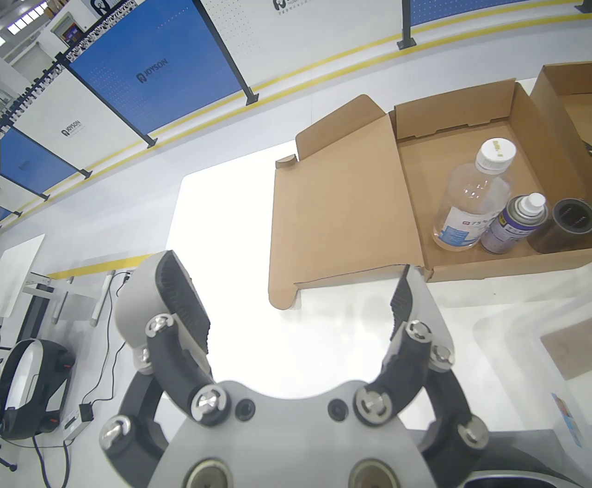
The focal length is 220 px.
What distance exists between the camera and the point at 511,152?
18.7 centimetres

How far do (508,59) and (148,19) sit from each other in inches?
108.38

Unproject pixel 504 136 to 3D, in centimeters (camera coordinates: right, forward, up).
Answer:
(38.5, 37.0, 21.4)

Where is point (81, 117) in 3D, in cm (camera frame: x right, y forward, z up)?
(-246.9, 238.4, 159.9)

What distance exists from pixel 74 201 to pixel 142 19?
8.524 ft

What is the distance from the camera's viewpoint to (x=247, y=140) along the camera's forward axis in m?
1.975

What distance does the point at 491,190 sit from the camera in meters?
0.219

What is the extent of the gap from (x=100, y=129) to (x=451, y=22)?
383.5cm

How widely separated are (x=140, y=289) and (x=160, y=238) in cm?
209.7

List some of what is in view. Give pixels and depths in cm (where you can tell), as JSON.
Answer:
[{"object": "blue spray can", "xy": [510, 224], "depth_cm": 25.2}, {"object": "clear bottle", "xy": [471, 207]}]

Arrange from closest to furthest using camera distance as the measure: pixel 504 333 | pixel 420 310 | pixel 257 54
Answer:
1. pixel 420 310
2. pixel 504 333
3. pixel 257 54

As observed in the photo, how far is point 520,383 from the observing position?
25.4 centimetres

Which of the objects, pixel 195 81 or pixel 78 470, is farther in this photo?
pixel 195 81

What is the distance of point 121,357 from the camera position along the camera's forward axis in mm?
1467

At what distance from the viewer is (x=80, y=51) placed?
175.8 cm

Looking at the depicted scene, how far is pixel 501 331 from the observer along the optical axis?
0.283 metres

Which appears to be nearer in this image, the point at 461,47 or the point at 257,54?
the point at 461,47

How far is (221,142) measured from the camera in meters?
2.118
